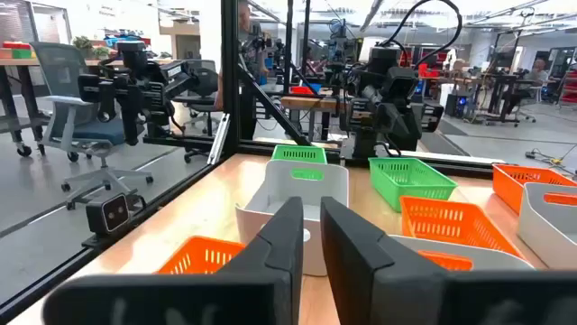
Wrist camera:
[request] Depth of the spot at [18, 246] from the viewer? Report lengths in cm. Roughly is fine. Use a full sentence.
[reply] From the lens, the spot at [18, 246] is about 150 centimeters away.
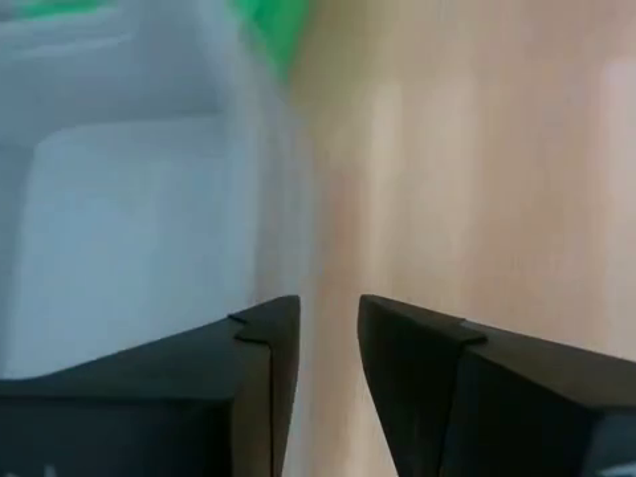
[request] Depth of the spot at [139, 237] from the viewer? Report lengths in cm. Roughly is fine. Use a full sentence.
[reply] From the lens, the spot at [139, 237] is about 21 centimeters away.
